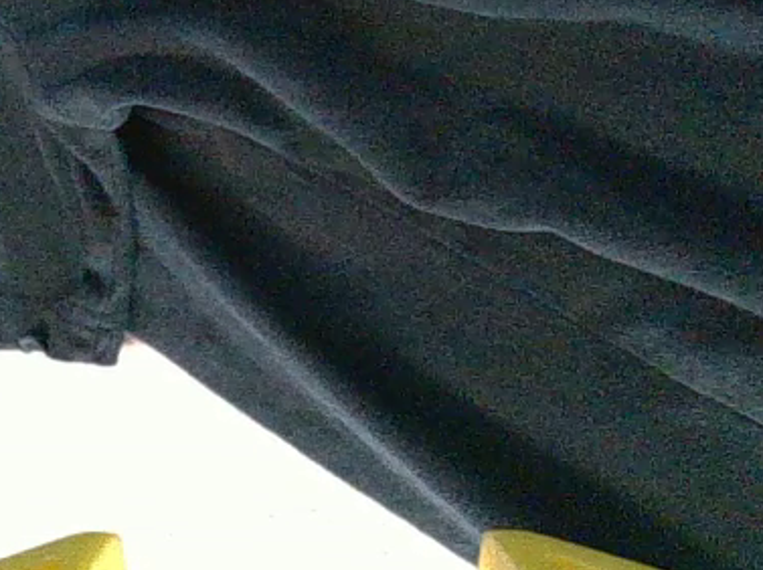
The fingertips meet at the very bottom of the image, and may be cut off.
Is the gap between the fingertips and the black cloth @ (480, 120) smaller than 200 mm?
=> yes
